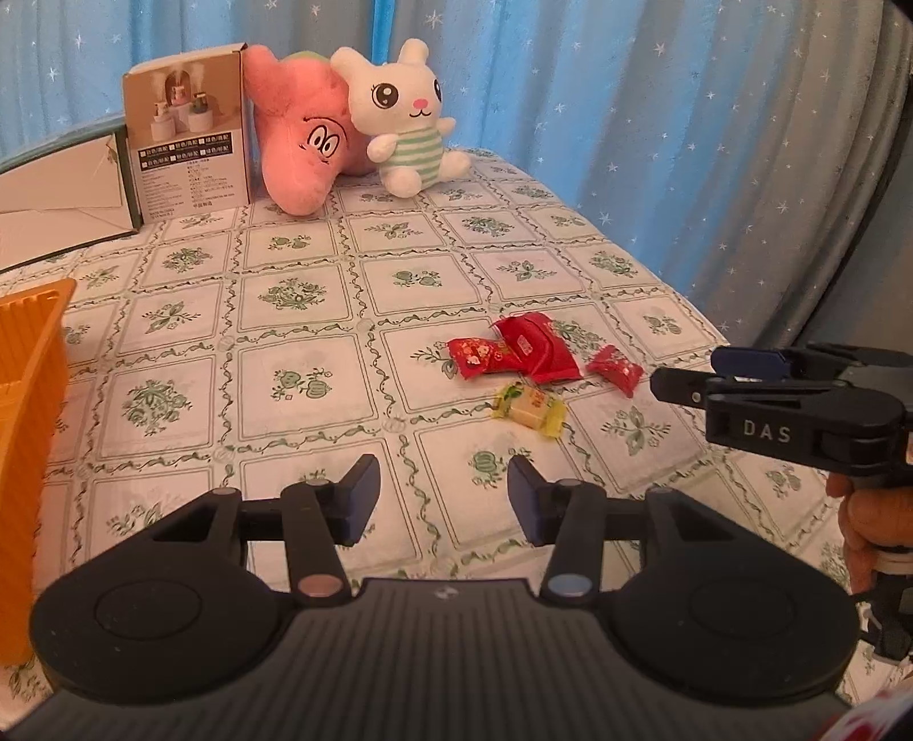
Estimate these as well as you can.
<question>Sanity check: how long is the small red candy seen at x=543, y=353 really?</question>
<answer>0.053 metres.</answer>
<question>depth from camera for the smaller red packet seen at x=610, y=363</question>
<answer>0.281 metres.</answer>
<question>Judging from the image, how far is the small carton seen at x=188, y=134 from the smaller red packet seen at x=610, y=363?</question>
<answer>0.456 metres.</answer>
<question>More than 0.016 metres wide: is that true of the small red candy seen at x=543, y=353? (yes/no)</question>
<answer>Yes.</answer>
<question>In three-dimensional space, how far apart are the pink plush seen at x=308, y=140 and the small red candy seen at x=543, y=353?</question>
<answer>0.339 metres.</answer>
